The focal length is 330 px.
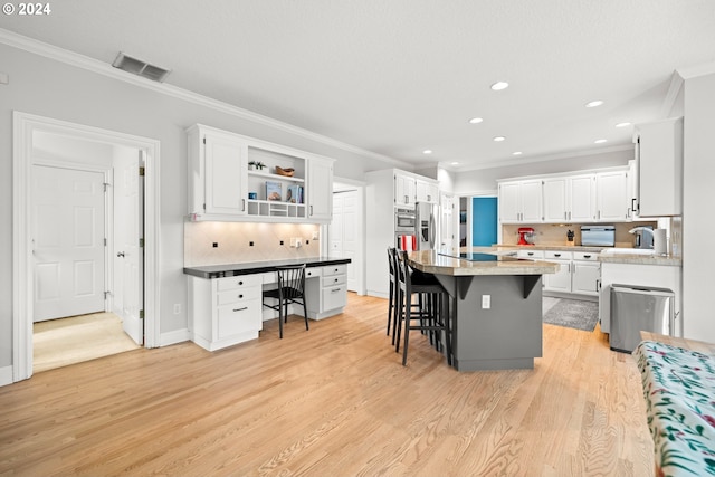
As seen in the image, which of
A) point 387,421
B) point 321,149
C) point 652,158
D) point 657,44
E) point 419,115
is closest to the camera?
point 387,421

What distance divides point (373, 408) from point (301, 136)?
3881mm

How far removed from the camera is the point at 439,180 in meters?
7.19

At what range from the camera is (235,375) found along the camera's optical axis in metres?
2.80

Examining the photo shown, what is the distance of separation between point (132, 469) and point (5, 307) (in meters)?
1.96

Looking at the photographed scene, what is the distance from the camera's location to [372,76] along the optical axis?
325 cm

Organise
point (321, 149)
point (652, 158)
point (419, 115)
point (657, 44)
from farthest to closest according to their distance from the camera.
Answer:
point (321, 149) > point (419, 115) > point (652, 158) > point (657, 44)

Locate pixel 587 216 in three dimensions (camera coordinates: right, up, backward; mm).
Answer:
(4162, 405, -5977)

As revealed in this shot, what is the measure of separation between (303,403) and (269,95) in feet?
10.3

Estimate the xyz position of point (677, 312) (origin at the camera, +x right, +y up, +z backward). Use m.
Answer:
(3.11, -0.72, -3.20)

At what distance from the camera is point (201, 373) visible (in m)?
2.84

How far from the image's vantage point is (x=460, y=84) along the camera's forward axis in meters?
3.42

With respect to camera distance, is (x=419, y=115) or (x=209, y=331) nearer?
(x=209, y=331)

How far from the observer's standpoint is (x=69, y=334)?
3.84 meters

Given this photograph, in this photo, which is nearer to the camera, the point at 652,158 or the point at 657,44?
the point at 657,44

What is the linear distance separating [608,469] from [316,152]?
187 inches

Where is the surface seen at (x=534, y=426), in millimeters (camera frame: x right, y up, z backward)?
(1110, -1176, -2066)

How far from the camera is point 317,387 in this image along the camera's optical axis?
2602 millimetres

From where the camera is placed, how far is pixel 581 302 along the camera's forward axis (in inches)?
223

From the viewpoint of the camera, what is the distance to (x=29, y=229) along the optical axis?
8.93 ft

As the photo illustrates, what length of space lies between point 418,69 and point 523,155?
435 cm

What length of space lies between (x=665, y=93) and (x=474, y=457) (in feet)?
14.1

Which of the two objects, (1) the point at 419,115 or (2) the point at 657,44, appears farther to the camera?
(1) the point at 419,115
